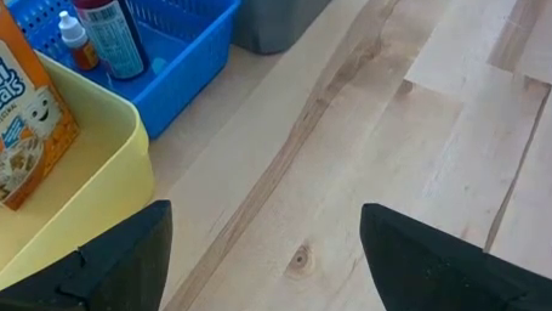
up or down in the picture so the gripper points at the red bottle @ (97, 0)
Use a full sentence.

To line up on the red bottle @ (97, 0), the camera view shows the gripper should go up.

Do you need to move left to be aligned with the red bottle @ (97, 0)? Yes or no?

Yes.

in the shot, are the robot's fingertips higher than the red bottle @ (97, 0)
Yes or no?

No.

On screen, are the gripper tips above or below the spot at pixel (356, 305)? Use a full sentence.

The gripper tips appear above the spot at pixel (356, 305) in the 2D image.

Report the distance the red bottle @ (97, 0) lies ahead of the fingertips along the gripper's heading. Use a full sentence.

The along-axis distance from the fingertips to the red bottle @ (97, 0) works out to 171 mm.

